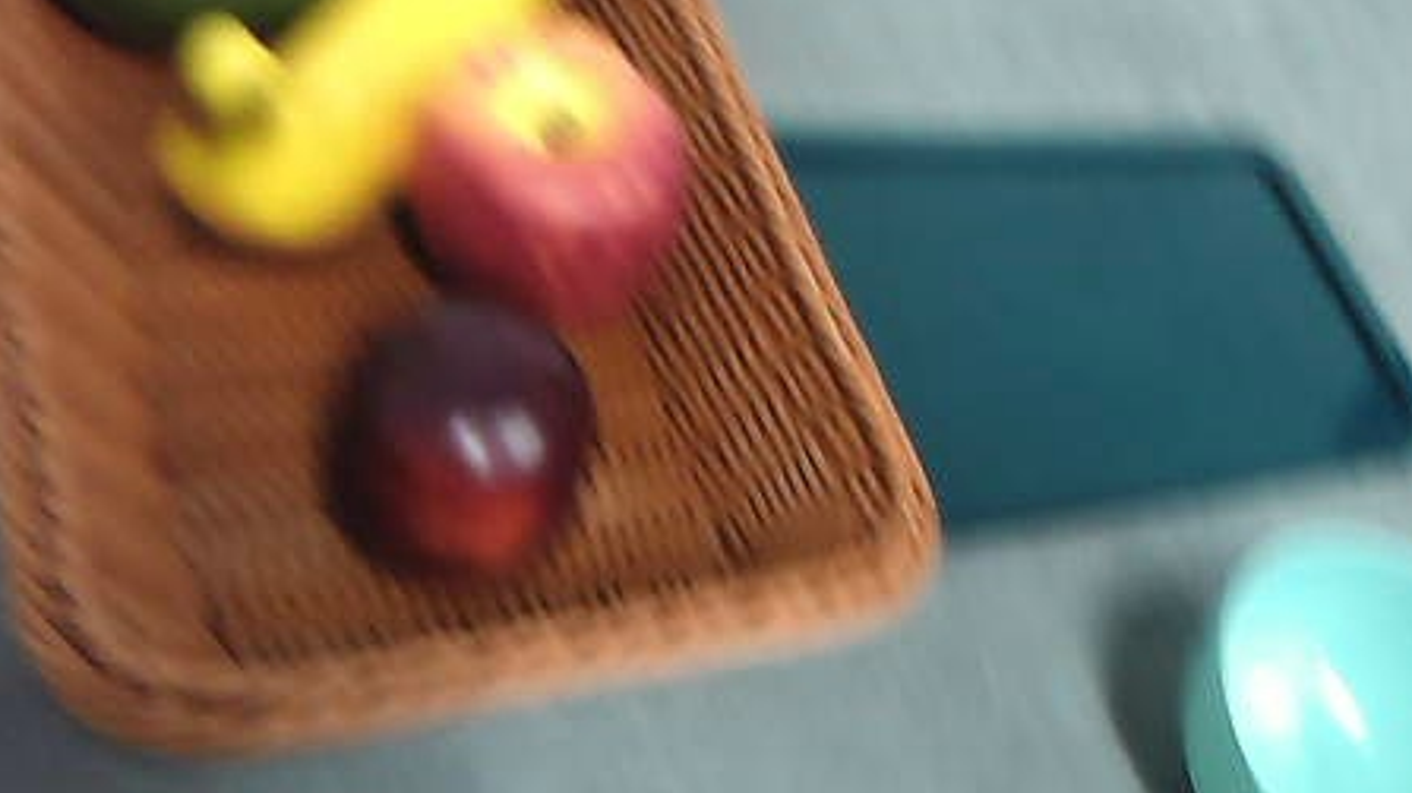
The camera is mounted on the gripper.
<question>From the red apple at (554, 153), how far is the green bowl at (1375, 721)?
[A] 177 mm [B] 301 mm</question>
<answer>[B]</answer>
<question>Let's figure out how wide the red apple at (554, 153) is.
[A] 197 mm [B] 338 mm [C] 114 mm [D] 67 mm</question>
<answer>[D]</answer>
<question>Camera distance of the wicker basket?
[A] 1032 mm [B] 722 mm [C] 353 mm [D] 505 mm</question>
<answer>[C]</answer>
